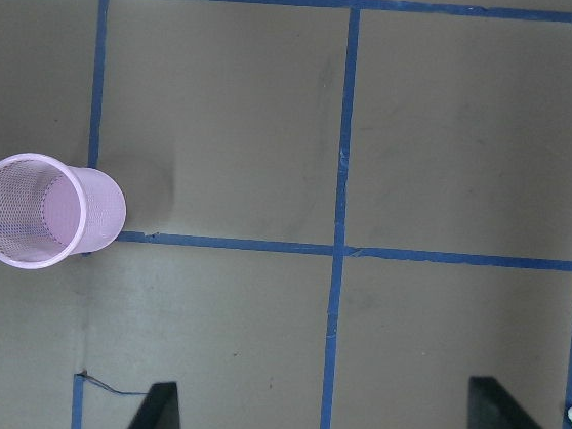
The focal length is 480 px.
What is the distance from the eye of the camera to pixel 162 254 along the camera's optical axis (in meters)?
0.469

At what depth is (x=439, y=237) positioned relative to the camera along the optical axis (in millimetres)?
465

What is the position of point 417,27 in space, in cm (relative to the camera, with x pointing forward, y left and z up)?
(46.0, -12.7, 18.1)

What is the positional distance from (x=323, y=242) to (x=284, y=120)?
12.5 centimetres

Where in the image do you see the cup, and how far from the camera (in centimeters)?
[43, 210], 46.6 centimeters

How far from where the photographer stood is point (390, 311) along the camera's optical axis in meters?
0.468

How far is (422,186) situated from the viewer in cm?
46.4

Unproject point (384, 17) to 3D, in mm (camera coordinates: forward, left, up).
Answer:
(461, -95, 190)

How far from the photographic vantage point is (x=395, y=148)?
464mm

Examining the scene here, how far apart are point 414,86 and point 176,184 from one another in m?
0.250

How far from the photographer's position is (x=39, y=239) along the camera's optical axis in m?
0.440

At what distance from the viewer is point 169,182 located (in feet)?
1.533

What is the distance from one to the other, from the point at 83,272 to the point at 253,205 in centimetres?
18.1

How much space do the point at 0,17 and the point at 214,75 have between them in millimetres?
218

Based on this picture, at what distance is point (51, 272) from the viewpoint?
0.471m
